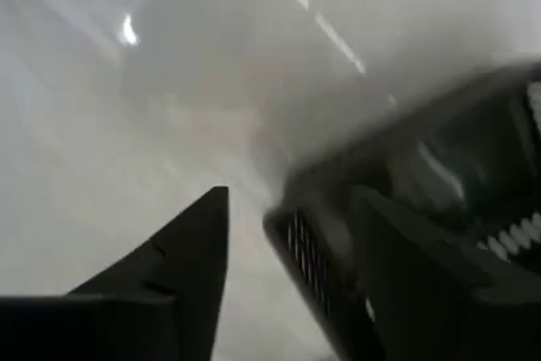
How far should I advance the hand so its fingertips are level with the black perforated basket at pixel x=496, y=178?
Close to 11.1 cm.
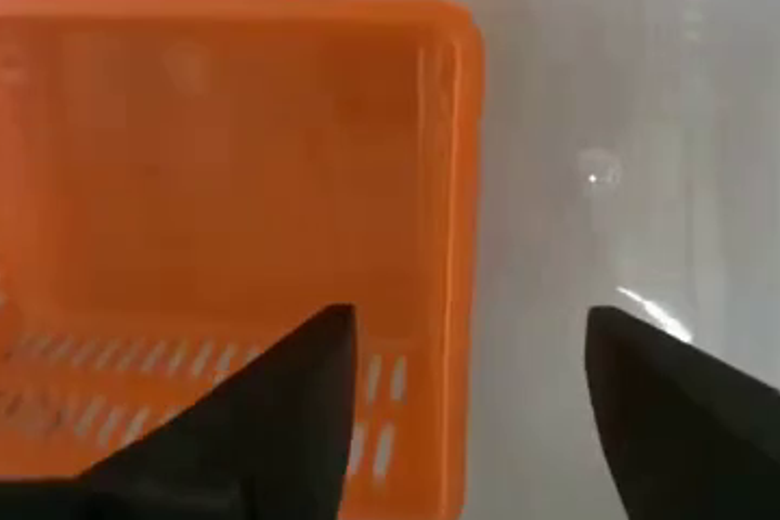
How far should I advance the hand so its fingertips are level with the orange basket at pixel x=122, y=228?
Close to 9.8 cm.
